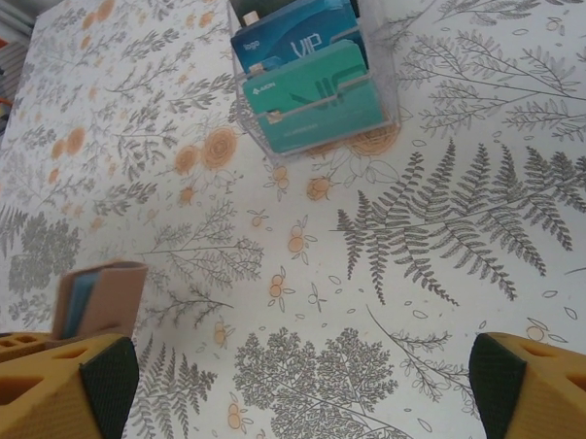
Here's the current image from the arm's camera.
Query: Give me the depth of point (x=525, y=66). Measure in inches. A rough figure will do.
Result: about 9 in
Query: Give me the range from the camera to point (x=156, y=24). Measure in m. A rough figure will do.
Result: about 0.46 m
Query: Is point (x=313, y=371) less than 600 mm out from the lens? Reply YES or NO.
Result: YES
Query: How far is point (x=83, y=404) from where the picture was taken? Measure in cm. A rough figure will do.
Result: about 7 cm
